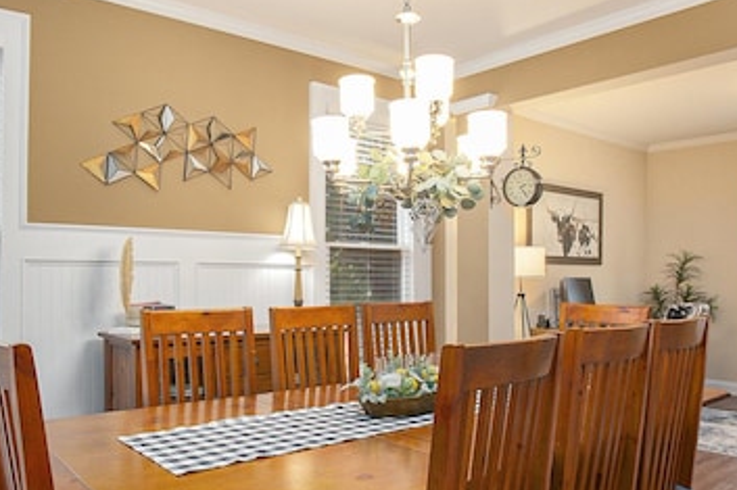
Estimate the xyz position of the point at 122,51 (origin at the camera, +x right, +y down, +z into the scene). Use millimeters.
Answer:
(-1329, -1034, 3321)

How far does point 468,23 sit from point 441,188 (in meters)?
2.06

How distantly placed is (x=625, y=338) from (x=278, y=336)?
133cm

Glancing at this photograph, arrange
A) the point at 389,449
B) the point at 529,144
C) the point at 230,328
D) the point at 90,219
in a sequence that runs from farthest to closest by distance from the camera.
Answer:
the point at 529,144 > the point at 90,219 > the point at 230,328 > the point at 389,449

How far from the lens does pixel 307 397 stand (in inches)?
90.0

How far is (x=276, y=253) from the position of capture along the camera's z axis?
153 inches

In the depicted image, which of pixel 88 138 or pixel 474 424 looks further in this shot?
pixel 88 138

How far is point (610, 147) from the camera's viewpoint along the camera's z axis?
693cm

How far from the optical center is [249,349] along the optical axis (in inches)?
93.0

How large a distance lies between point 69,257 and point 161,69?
116cm

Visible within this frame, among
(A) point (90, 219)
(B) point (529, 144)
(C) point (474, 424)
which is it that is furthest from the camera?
(B) point (529, 144)

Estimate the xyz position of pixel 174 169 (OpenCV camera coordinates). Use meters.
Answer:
(-1.11, -0.42, 3.48)

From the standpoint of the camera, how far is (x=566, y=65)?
13.1 ft

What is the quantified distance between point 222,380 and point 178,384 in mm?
222

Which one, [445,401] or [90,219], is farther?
[90,219]

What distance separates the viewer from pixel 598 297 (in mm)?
6612

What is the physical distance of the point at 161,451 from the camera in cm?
157

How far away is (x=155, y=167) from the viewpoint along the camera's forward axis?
3399mm

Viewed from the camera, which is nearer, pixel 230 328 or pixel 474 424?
pixel 474 424

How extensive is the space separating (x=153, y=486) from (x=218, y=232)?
2425mm

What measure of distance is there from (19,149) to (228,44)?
137cm

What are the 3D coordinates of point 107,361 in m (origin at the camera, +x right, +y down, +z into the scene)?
(-1.35, 0.60, 3.08)

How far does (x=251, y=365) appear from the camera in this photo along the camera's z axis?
2377 millimetres
